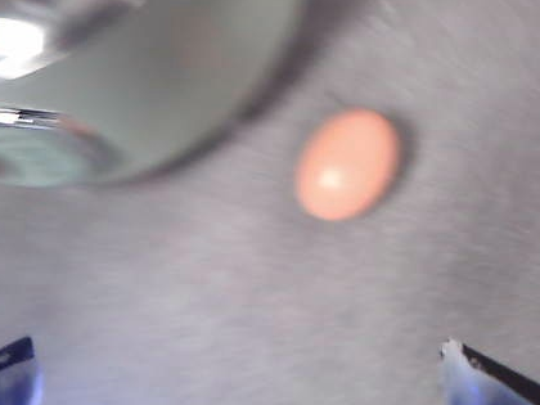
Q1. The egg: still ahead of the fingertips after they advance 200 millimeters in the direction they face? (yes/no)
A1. no

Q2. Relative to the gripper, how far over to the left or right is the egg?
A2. 51 millimeters right

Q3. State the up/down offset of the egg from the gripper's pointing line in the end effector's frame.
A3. 6 millimeters up

